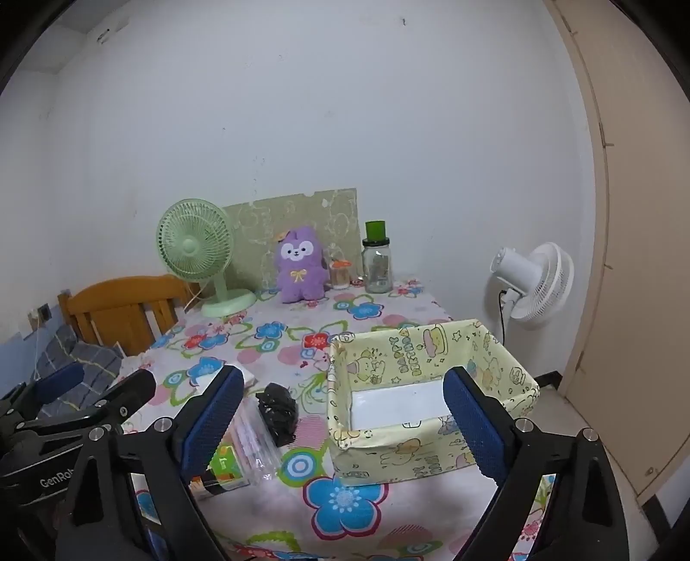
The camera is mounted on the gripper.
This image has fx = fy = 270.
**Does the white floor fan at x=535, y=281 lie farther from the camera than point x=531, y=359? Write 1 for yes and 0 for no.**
0

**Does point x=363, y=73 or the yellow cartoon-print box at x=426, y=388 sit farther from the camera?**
point x=363, y=73

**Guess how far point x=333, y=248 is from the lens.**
31.5 inches

